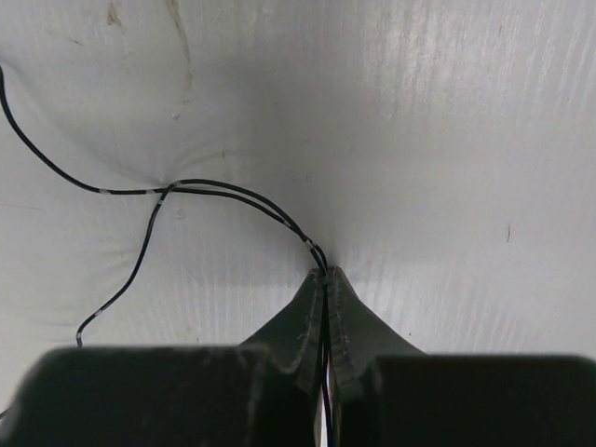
How much distance separates the camera from the point at (43, 287)?
~16.6 cm
Looking at this photo, what's the depth of the point at (79, 78)?
~12.7 cm
Camera-wise, the point at (473, 173) or the point at (438, 310), which is closer?
The point at (473, 173)
Give me the depth of the point at (501, 141).
~13.0 cm
how far away is the point at (307, 152) from the point at (345, 237)
~3.5 cm
How far from the camera would you say the point at (345, 237) is?
~15.0 cm
How far do you reckon the point at (79, 78) is from the point at (473, 173)?
~13.0 cm
